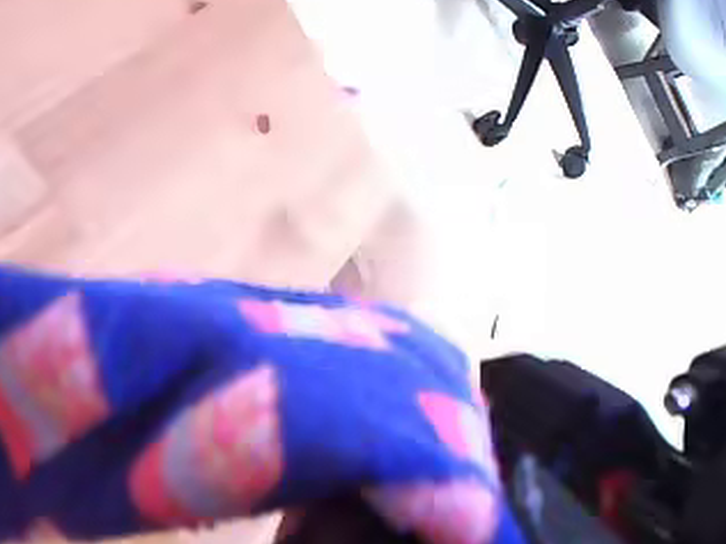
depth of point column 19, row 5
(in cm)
Approx. 41.3 centimetres
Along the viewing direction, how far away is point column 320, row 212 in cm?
Approx. 52.4 centimetres
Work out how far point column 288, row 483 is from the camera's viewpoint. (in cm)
Approx. 10.0 centimetres
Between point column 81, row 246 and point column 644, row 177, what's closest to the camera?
Point column 81, row 246
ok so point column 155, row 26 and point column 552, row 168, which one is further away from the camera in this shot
Point column 552, row 168
